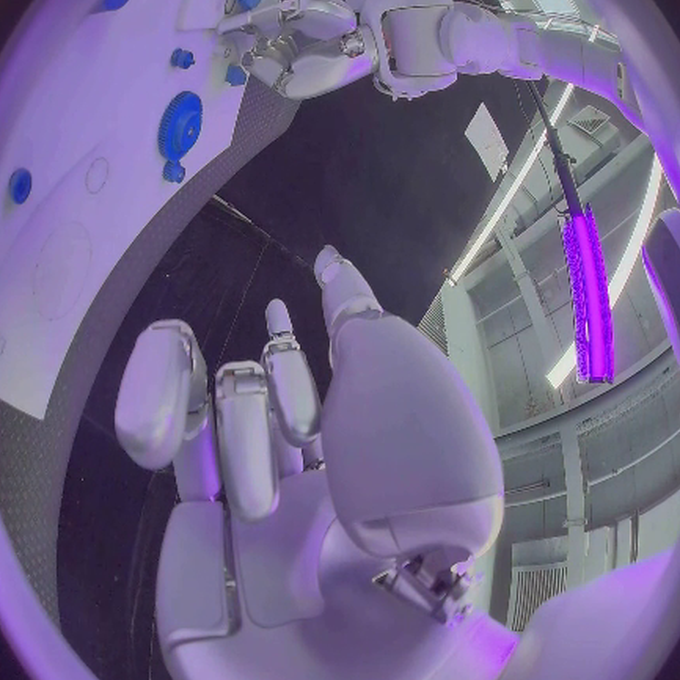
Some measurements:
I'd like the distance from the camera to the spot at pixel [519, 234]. Approx. 233.6 centimeters
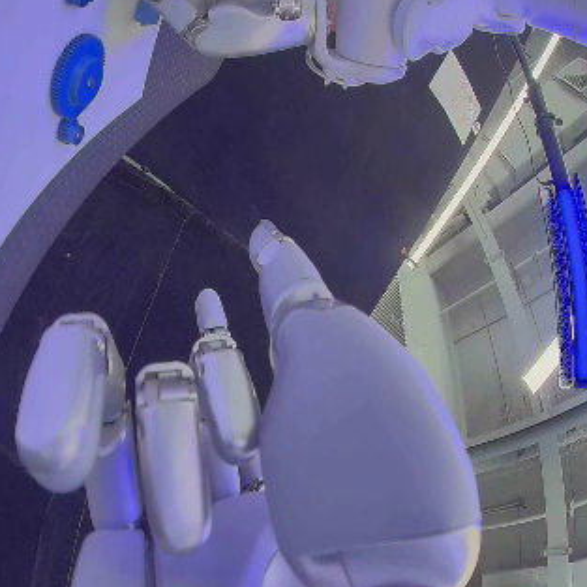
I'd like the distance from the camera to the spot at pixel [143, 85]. Approx. 27.3 centimeters
